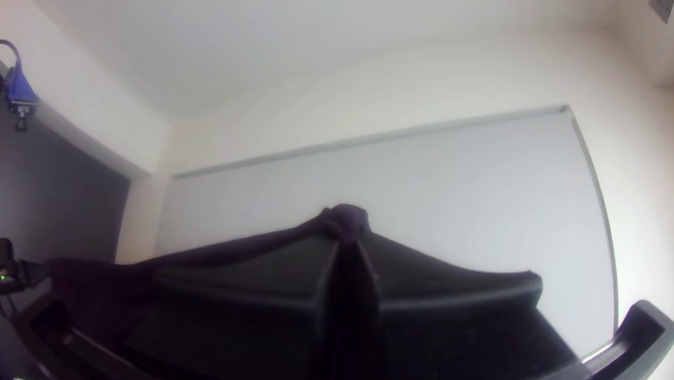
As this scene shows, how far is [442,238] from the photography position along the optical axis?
71.4 centimetres

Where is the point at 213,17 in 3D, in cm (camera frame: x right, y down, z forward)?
(-49.3, -65.4, 82.5)

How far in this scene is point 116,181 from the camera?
4.473ft

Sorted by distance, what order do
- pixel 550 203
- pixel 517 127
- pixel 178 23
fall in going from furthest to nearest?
pixel 178 23, pixel 517 127, pixel 550 203

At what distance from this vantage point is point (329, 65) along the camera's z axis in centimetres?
107.6

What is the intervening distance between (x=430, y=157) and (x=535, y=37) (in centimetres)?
74.0

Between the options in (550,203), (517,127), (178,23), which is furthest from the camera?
(178,23)

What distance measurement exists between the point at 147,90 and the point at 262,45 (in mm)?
778

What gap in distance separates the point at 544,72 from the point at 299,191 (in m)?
1.01

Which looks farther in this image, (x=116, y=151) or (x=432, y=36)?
(x=116, y=151)

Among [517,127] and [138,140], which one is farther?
[138,140]

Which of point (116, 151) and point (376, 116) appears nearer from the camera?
point (376, 116)

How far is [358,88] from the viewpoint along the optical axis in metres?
0.98

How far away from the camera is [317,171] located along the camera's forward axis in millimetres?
928

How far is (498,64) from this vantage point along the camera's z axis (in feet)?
2.64

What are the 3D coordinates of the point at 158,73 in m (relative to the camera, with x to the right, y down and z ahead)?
(-0.914, -0.554, 1.065)

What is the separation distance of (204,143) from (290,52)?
60.9cm

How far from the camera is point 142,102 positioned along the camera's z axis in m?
1.27

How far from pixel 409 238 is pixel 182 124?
137.3 centimetres

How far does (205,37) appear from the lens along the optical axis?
0.91 m

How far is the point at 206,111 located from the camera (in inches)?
51.78

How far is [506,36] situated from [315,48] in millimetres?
808

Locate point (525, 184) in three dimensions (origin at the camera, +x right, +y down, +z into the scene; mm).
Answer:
(555, -4, 666)
